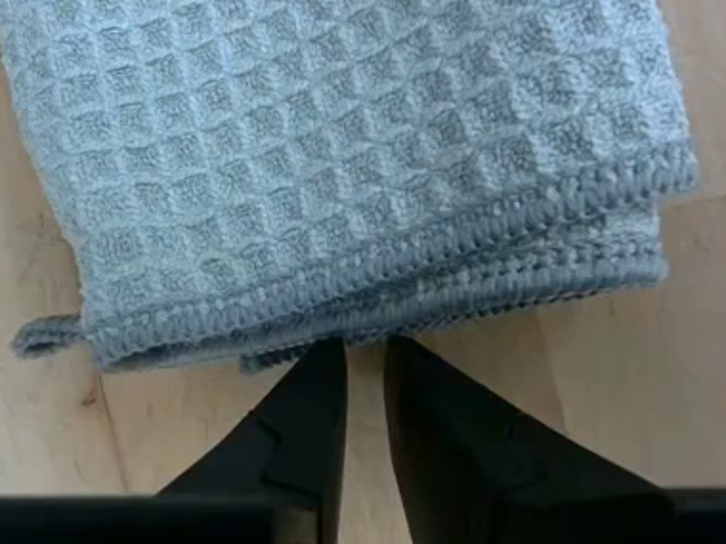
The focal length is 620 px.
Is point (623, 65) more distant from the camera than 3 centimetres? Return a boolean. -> True
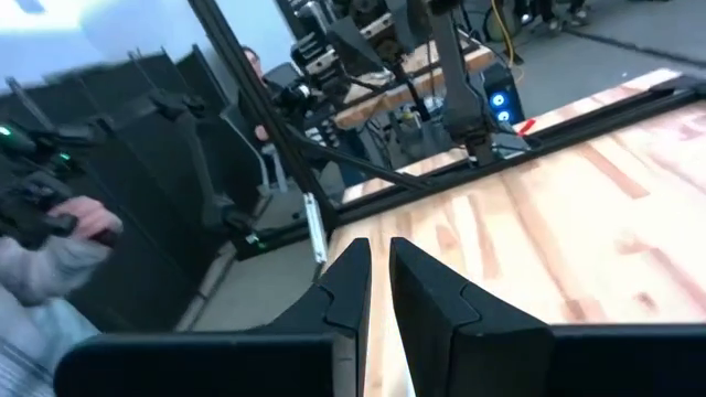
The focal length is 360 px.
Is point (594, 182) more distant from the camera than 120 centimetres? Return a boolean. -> False
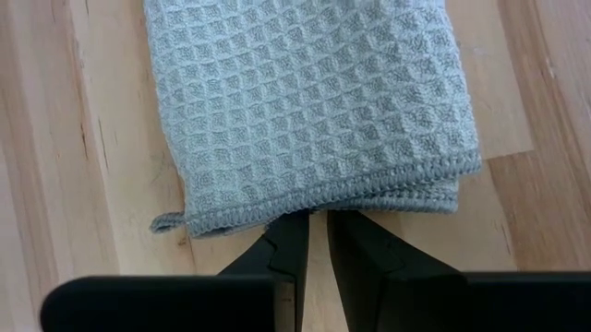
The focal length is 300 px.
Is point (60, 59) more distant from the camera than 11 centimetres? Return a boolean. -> True
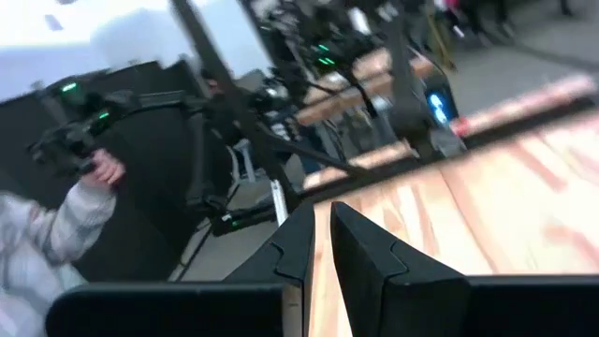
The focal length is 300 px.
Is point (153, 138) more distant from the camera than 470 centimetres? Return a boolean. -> False
